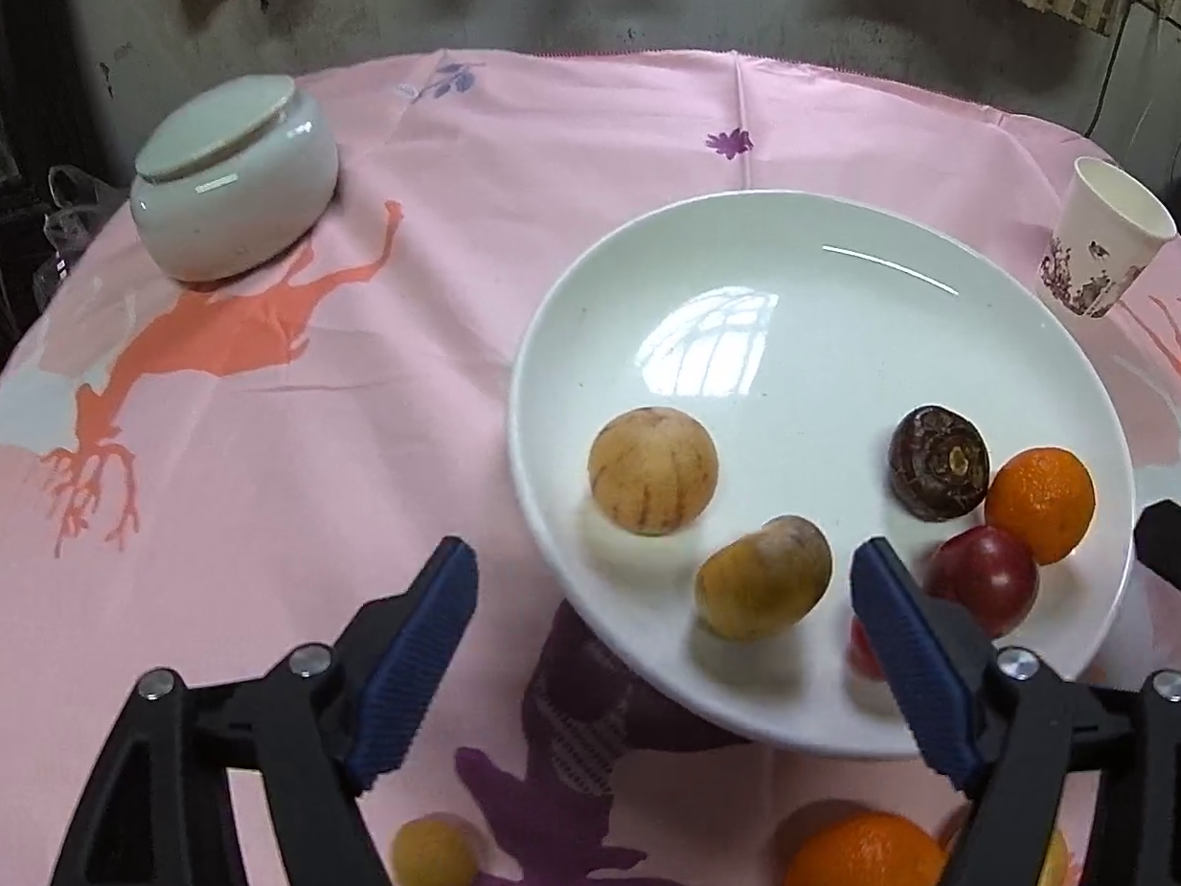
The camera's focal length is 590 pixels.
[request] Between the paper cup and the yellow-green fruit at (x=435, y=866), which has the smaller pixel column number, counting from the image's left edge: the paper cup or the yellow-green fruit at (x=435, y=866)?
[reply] The yellow-green fruit
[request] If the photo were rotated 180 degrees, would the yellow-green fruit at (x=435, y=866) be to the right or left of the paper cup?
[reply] Right
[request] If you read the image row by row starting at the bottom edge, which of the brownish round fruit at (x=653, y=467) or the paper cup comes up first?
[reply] The brownish round fruit
